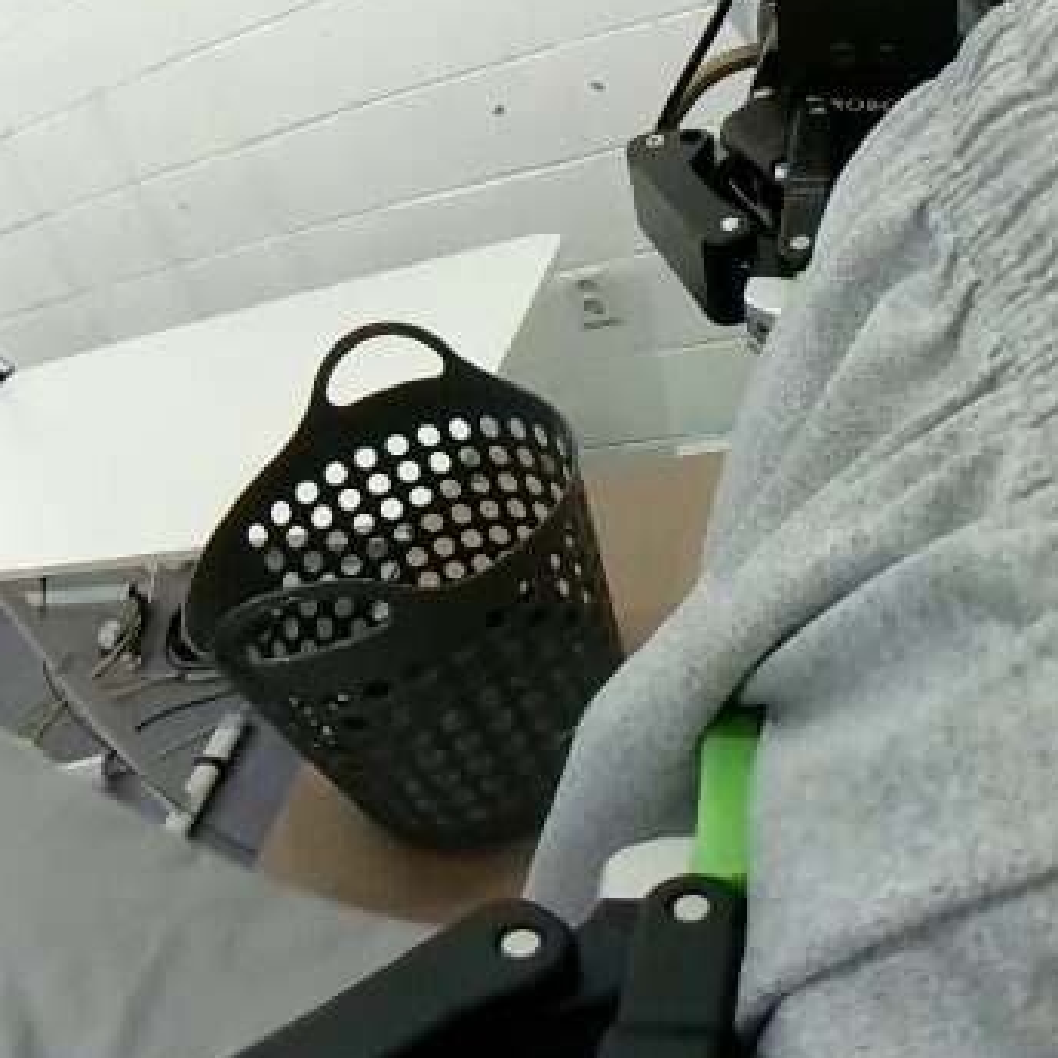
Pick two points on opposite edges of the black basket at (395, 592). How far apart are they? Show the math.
Actual size ≈ 23.3 cm
Edge pixels: (320, 768), (548, 406)
Size in pixels = √((548 − 320)² + (768 − 406)²) = 428 px
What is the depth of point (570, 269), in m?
1.85
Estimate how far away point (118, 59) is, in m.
1.80
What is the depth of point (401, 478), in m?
0.72
